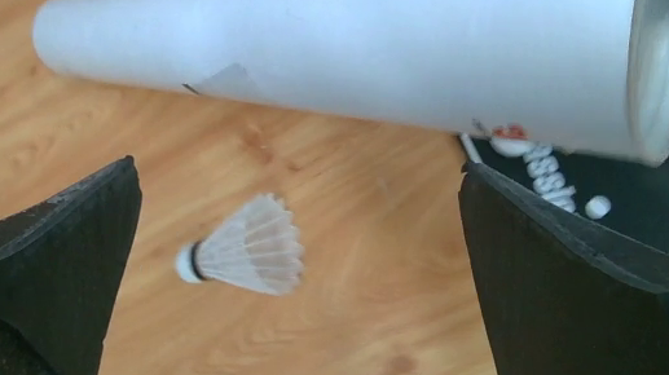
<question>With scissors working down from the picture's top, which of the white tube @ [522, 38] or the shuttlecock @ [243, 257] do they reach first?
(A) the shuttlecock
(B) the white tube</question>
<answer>(B)</answer>
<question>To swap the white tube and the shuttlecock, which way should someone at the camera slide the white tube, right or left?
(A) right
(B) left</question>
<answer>(B)</answer>
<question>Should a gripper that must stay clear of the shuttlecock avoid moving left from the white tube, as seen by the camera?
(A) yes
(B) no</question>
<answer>(A)</answer>
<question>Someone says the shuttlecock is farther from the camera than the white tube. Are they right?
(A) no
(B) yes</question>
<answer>(B)</answer>
